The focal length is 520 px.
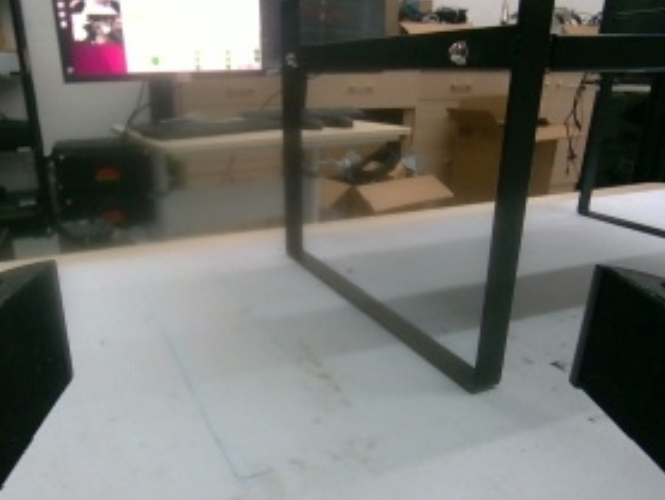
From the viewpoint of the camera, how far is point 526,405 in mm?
238

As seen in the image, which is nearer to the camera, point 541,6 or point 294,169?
point 541,6

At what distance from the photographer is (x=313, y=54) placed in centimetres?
32.9

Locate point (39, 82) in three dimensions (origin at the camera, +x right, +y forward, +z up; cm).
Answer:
(-156.7, 262.7, 89.8)

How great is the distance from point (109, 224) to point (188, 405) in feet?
4.75

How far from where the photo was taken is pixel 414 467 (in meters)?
0.20

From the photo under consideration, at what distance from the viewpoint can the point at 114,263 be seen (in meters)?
0.38

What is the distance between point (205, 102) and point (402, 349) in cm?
154.0

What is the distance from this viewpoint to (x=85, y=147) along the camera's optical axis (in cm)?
201.2

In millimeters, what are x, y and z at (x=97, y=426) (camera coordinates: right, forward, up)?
(-98, 205, -74)

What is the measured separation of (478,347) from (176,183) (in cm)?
149.5

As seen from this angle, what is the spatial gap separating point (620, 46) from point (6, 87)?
3.17m

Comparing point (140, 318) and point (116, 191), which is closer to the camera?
point (140, 318)

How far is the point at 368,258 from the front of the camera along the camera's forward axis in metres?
0.41

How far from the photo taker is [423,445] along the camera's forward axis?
208 mm

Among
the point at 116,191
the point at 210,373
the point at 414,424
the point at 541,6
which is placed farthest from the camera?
the point at 116,191

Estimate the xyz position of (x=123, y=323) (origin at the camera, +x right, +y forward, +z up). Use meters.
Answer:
(-0.122, 0.292, -0.043)

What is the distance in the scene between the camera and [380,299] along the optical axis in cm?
33.7

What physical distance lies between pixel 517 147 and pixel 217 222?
1.54 metres

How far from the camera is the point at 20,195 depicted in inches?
103.14

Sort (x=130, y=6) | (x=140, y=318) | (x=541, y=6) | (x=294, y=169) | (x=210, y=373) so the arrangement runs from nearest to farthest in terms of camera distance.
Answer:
(x=541, y=6) → (x=210, y=373) → (x=140, y=318) → (x=294, y=169) → (x=130, y=6)

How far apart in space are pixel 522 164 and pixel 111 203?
207.3cm

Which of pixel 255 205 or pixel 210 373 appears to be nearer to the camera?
pixel 210 373
